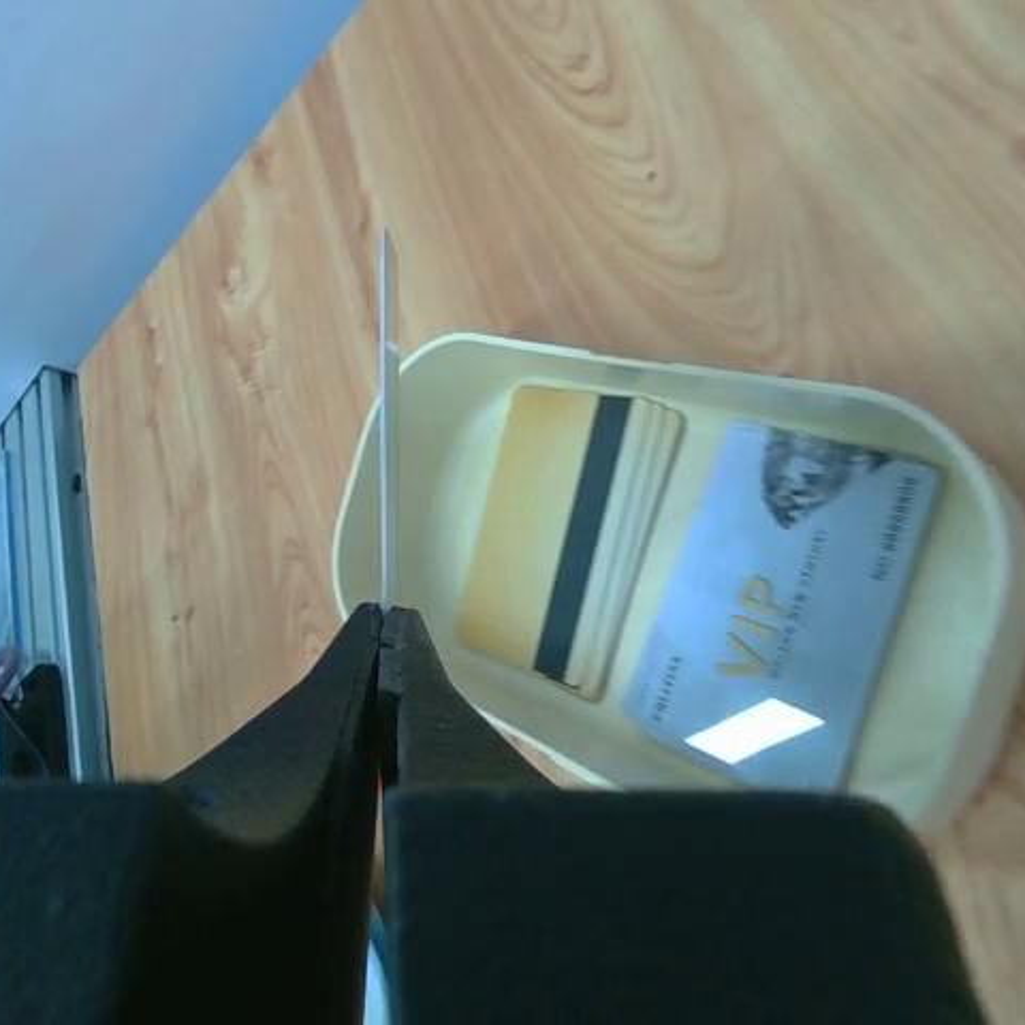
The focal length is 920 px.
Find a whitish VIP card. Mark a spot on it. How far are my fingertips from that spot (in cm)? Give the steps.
Where the fingertips would meet: at (390, 628), depth ~ 14.9 cm
Whitish VIP card: at (765, 650), depth ~ 23.1 cm
Ahead = object depth - fingertip depth = 23.1 - 14.9 = 8.2 cm
Right of the fingertips ~ 9.1 cm
Down from the fingertips ~ 1.6 cm
Total distance = sqrt(ahead**2 + right**2 + down**2) = sqrt(8.2**2 + 9.1**2 + 1.6**2) = 12.4 cm
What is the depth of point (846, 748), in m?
0.214
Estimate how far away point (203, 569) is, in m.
0.437
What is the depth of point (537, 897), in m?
0.031
